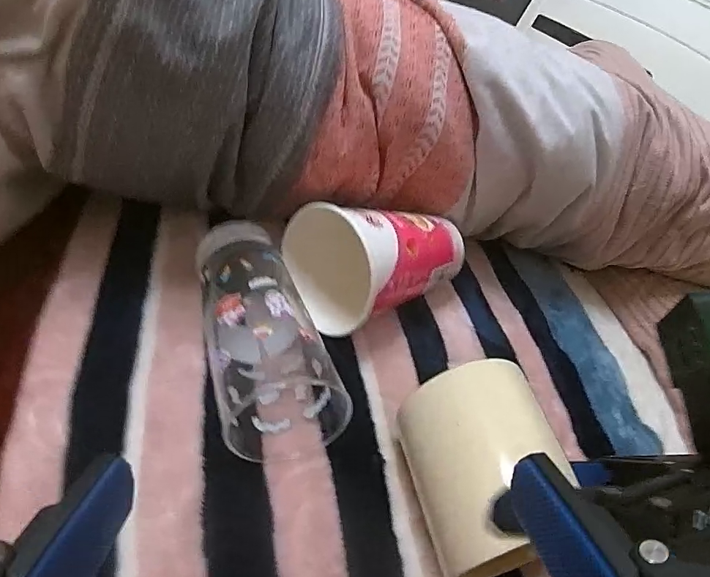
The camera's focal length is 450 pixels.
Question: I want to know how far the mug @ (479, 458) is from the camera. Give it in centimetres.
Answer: about 18.9 centimetres

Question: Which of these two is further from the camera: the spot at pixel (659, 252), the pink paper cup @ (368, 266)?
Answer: the spot at pixel (659, 252)

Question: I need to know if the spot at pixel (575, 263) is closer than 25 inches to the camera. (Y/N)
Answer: Y

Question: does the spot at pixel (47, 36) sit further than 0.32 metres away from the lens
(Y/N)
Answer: N

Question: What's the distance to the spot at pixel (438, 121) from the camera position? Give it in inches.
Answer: about 11.6 inches

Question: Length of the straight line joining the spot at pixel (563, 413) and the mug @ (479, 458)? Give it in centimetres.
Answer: about 16.0 centimetres

